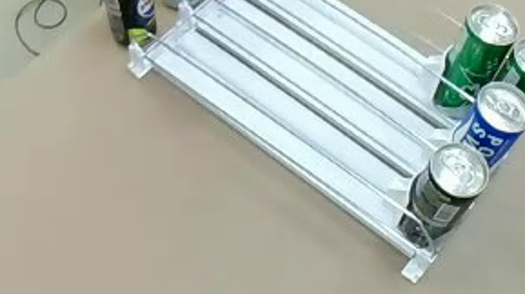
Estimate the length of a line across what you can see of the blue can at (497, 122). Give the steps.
Physical size ~ 4.5 cm
Edge pixels: (474, 105), (516, 137)
Size in the image = sqrt((516 - 474)**2 + (137 - 105)**2) = 53 px
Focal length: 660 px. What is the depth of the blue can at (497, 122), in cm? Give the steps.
Distance from the camera = focal length * physical size / size in the image = 660 * 4.5 / 53 = 56.0 cm
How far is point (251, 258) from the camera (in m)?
0.618
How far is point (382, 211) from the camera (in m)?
0.641
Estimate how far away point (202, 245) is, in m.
0.618
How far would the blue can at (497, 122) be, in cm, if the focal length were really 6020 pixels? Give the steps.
Distance from the camera = focal length * physical size / size in the image = 6020 * 4.5 / 53 = 511.1 cm
